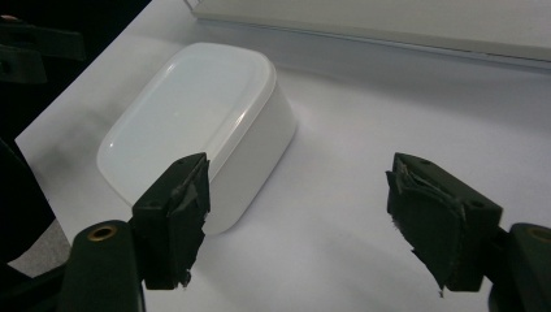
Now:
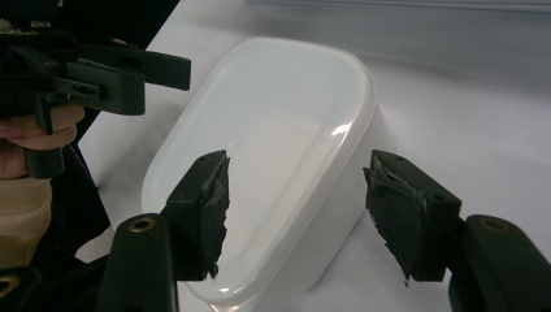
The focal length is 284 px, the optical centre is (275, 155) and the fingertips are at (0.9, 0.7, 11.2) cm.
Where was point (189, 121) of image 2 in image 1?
[142, 99]
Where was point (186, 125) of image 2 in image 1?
[139, 102]
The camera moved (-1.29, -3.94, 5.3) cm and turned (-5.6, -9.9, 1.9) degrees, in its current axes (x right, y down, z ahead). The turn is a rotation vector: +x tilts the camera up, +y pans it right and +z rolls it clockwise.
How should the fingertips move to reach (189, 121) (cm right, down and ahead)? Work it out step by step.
Same point in image 1: (142, 99)
Lens distortion: small
Corrected for the turn = (142, 99) rotated by (5.6, 9.9, -1.9) degrees = (194, 78)
Shift in y = 78 − 121 = -43 px
Pixels from centre = 78 − 155 = -77 px
Depth = (focal length × move down − pixels from centre × move ahead) ÷ shift = (284 × (-3.94) − (-77) × 5.3) ÷ (-43) = (-1118.96 − (-408.1)) ÷ (-43) = -710.86 ÷ (-43) = 16.5 cm
Right of the camera = (x − centre x) × depth ÷ focal length = (189 − 275) × 16.5 ÷ 284 = -5.0 cm
Down from the camera = (y − centre y) × depth ÷ focal length = (121 − 155) × 16.5 ÷ 284 = -2.0 cm
Offset = (right, down, depth) − fingertips = (-5.0, -2.0, 16.5) − (0.9, 0.7, 11.2) = (-5.9, -2.7, 5.3) cm
Between the fingers? no
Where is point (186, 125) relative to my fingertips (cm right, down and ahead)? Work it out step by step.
Same point in image 1: (139, 102)
Lens distortion: small
Corrected for the turn = (139, 102) rotated by (5.6, 9.9, -1.9) degrees = (191, 81)
Shift in y = 81 − 125 = -44 px
Pixels from centre = 81 − 155 = -74 px
Depth = (focal length × move down − pixels from centre × move ahead) ÷ shift = (284 × (-3.94) − (-74) × 5.3) ÷ (-44) = (-1118.96 − (-392.2)) ÷ (-44) = -726.76 ÷ (-44) = 16.5 cm
Right of the camera = (x − centre x) × depth ÷ focal length = (186 − 275) × 16.5 ÷ 284 = -5.2 cm
Down from the camera = (y − centre y) × depth ÷ focal length = (125 − 155) × 16.5 ÷ 284 = -1.7 cm
Offset = (right, down, depth) − fingertips = (-5.2, -1.7, 16.5) − (0.9, 0.7, 11.2) = (-6.1, -2.4, 5.3) cm
Between the fingers? no
